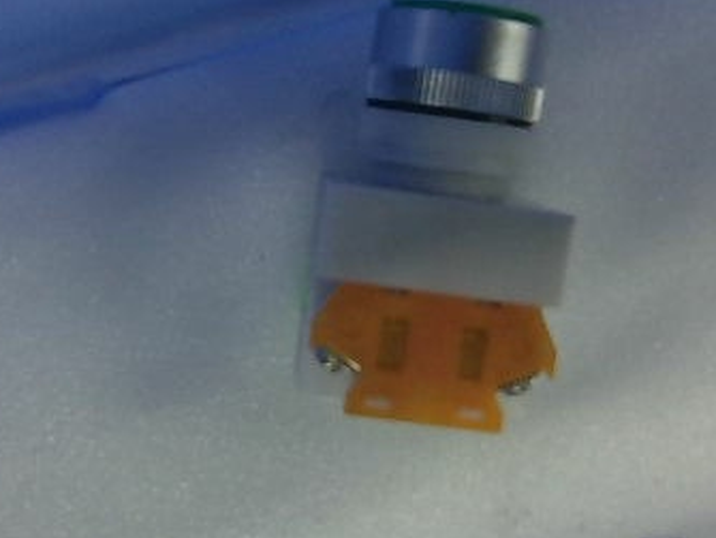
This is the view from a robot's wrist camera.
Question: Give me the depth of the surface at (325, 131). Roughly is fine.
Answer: around 19 cm

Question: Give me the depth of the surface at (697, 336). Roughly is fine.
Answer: around 21 cm

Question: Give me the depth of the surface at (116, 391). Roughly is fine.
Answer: around 20 cm

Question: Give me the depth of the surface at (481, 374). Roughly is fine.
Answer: around 18 cm

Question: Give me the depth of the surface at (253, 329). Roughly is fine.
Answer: around 20 cm

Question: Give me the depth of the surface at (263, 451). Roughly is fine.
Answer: around 21 cm

